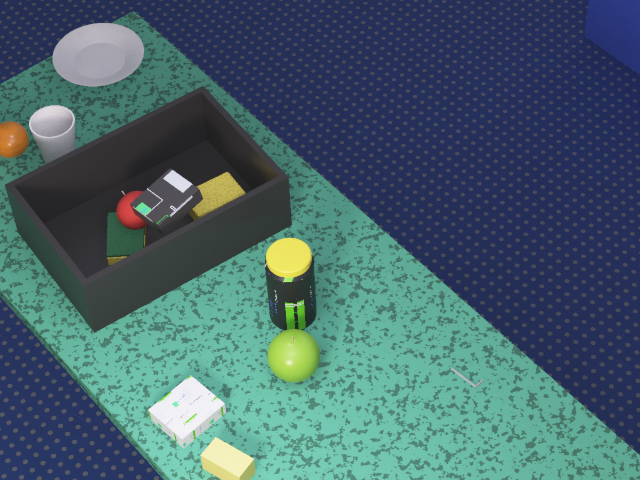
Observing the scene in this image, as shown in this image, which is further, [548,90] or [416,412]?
[548,90]

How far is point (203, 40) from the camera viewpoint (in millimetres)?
4098

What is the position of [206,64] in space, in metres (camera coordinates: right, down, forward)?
(-0.286, -0.442, 4.041)

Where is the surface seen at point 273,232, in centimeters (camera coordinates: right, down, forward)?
(-7.7, -1.2, 266.7)

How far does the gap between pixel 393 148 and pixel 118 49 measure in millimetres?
1036

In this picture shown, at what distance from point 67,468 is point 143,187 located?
0.810 m

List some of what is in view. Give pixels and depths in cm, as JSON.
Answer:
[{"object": "box", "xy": [187, 411], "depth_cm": 242.0}, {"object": "jar", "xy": [290, 284], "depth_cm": 244.4}]

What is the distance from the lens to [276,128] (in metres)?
3.891

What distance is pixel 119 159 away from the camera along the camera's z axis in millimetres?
2711

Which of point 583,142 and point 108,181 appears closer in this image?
point 108,181

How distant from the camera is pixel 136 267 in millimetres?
2510

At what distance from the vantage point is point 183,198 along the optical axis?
8.409 ft

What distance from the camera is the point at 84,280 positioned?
2.469m

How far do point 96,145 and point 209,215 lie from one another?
252 millimetres

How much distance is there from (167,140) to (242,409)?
544 mm

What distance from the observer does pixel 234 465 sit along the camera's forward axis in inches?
92.30

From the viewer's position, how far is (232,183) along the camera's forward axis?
269.5cm

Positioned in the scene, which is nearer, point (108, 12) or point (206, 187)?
point (206, 187)
